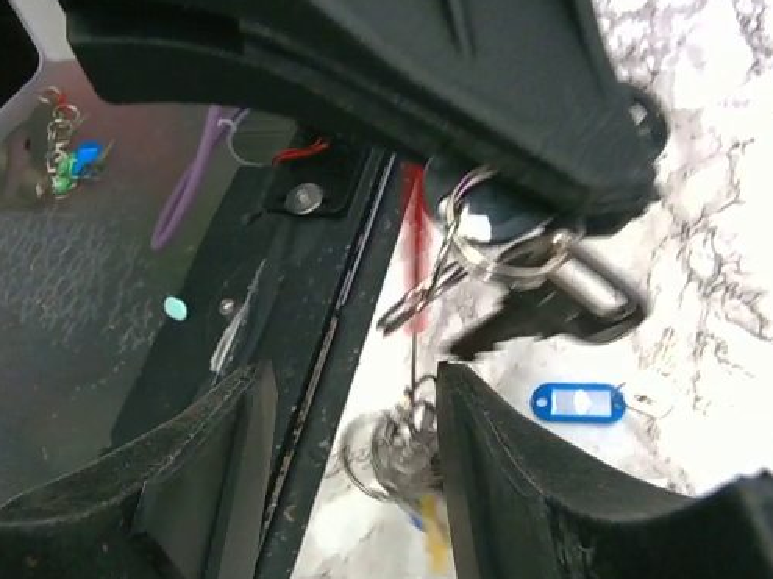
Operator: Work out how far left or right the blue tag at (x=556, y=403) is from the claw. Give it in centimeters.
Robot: 10.4 right
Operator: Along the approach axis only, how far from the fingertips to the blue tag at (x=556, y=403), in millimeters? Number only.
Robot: 90
